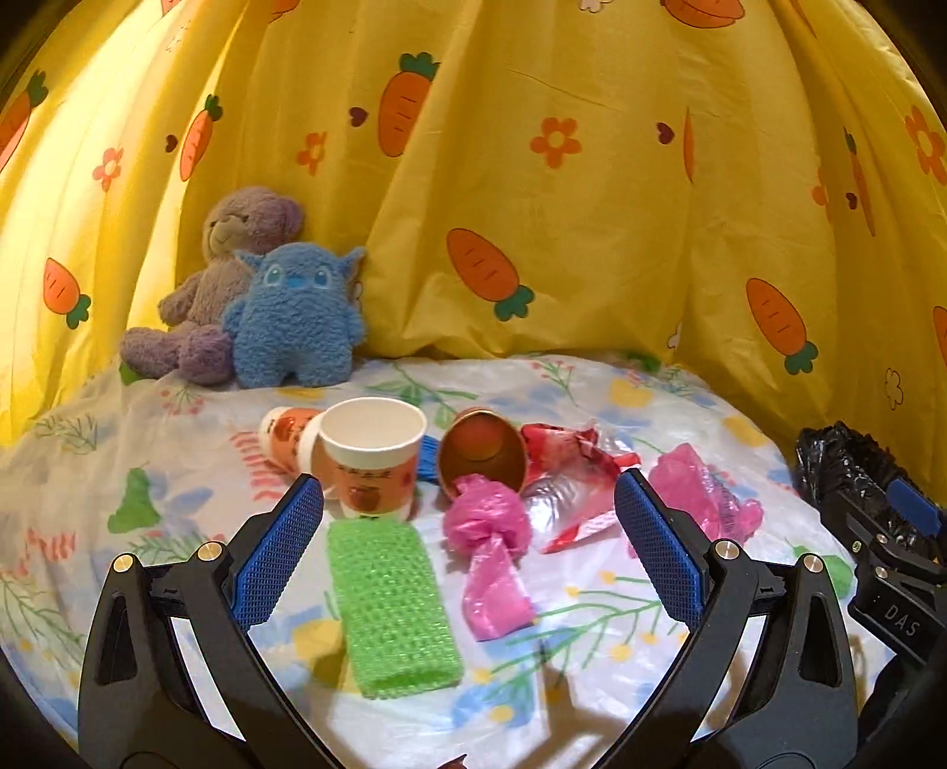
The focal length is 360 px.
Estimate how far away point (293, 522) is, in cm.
8.6
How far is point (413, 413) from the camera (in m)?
0.250
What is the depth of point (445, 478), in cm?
25.2
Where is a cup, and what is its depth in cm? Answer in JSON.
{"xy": [379, 484], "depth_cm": 21.5}
